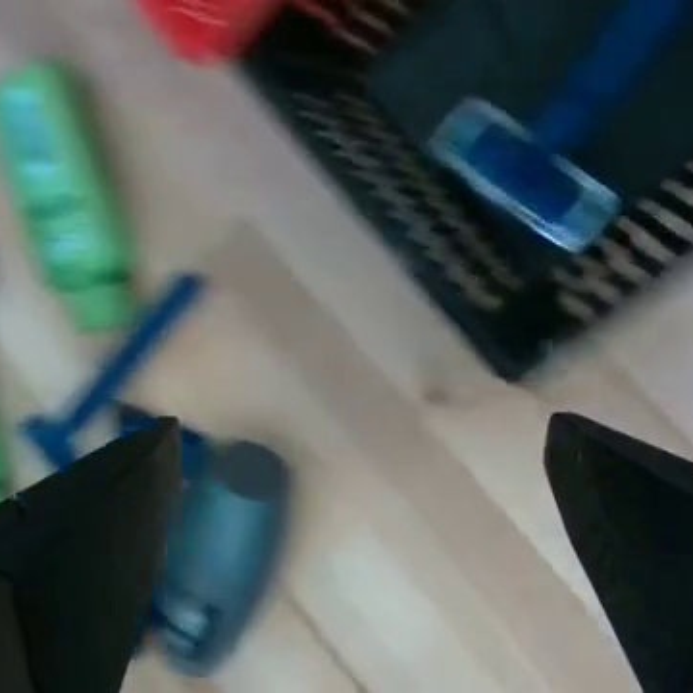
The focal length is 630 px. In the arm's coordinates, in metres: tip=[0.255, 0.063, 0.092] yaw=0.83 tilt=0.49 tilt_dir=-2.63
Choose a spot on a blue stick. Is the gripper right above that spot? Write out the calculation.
Blue stick: pixel (534, 164)
Going straight down, the gripper lands at: (497, 342)
Error right in the picture ~ 0.009 m
Error up in the picture ~ 0.053 m
Picture right, in the arm's axes = (cos(yaw), sin(yaw)) = (cos(0.83), sin(0.83)) = (0.675, 0.738)
Picture up, in the arm's axes = (-sin(yaw), cos(yaw)) = (-0.738, 0.675)
Move = error right * picture right + error up * picture up = 0.009 * (0.675, 0.738) + 0.053 * (-0.738, 0.675) = (-0.033, 0.042) m
Target = tip + move = (0.255, 0.063) + (-0.033, 0.042) = (0.222, 0.105) m
Distance to move = sqrt((-0.033)**2 + 0.042**2) = 0.053 m
Lined up (within 0.02 m)? 0.053 >= 0.02, so no
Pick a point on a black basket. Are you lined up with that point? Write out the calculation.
Black basket: pixel (478, 289)
Going straight down, the gripper lands at: (497, 342)
Error right in the picture ~ 0.002 m
Error up in the picture ~ 0.021 m
Picture right, in the arm's axes = (cos(yaw), sin(yaw)) = (cos(0.83), sin(0.83)) = (0.675, 0.738)
Picture up, in the arm's axes = (-sin(yaw), cos(yaw)) = (-0.738, 0.675)
Move = error right * picture right + error up * picture up = 0.002 * (0.675, 0.738) + 0.021 * (-0.738, 0.675) = (-0.014, 0.016) m
Target = tip + move = (0.255, 0.063) + (-0.014, 0.016) = (0.241, 0.079) m
Distance to move = sqrt((-0.014)**2 + 0.016**2) = 0.021 m
Lined up (within 0.02 m)? 0.021 >= 0.02, so no
